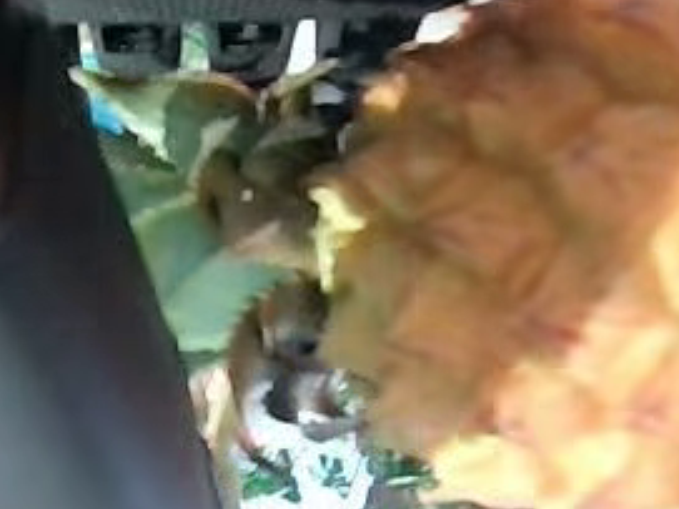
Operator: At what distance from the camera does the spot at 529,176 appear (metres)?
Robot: 0.108 metres.
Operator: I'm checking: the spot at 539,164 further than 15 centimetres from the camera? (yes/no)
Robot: No.
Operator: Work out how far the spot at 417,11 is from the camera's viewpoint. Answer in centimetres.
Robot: 8.8 centimetres.
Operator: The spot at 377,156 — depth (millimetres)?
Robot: 115 millimetres.
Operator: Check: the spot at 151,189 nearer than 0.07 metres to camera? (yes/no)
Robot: No.
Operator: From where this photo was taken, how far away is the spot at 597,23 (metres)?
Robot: 0.107 metres.
